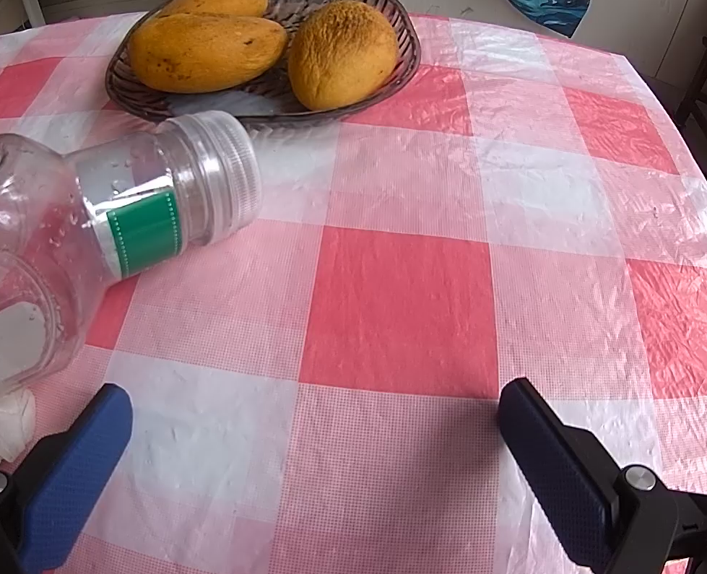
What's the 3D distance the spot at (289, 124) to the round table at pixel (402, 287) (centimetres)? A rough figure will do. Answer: Roughly 8 centimetres in a straight line.
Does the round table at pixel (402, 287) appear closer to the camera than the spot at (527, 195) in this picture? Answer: yes
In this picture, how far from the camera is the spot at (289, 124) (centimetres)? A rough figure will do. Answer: Somewhere near 15 centimetres.
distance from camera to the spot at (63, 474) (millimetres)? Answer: Estimated at 60 millimetres.
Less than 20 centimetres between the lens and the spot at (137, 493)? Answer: yes
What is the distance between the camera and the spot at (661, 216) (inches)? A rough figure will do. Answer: Approximately 5 inches.
